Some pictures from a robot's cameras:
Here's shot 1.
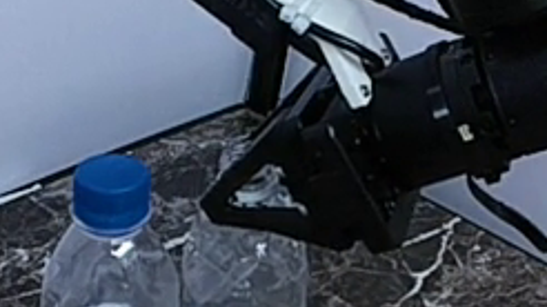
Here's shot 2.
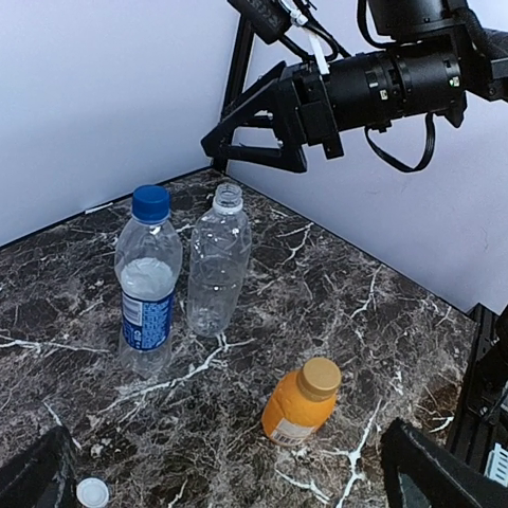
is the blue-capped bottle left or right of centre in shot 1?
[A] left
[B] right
[A]
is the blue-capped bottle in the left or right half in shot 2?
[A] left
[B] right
[A]
